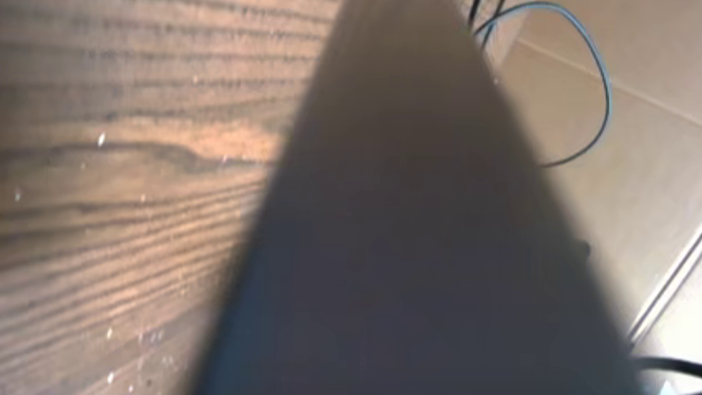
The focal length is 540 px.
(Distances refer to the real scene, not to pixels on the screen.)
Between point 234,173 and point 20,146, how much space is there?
83 mm

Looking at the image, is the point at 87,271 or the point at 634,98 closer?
the point at 87,271

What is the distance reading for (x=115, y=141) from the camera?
112mm

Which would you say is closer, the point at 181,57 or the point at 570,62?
the point at 181,57

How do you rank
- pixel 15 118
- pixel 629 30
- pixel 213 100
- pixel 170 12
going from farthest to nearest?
pixel 629 30 → pixel 213 100 → pixel 170 12 → pixel 15 118

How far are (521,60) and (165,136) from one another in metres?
0.929

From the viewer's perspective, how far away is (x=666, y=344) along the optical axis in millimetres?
936

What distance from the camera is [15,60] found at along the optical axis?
0.082 m

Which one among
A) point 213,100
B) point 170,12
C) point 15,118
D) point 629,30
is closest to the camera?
point 15,118

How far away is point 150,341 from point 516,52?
917 mm

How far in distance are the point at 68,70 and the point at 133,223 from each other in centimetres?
4.9

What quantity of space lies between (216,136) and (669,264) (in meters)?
0.977

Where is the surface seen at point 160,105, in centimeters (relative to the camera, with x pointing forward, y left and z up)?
(12.0, 4.2, 2.0)

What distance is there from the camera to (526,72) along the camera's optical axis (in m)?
0.960

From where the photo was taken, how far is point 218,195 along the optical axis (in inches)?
6.61

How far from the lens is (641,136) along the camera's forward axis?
0.911 metres

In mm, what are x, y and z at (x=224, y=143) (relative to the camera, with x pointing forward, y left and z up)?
(155, 36, 15)

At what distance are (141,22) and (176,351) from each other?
0.438ft

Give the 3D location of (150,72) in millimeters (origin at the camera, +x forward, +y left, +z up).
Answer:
(112, 41, 26)

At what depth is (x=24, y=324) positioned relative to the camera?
11.2cm

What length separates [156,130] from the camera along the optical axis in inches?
4.84

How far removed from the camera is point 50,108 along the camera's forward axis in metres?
0.092
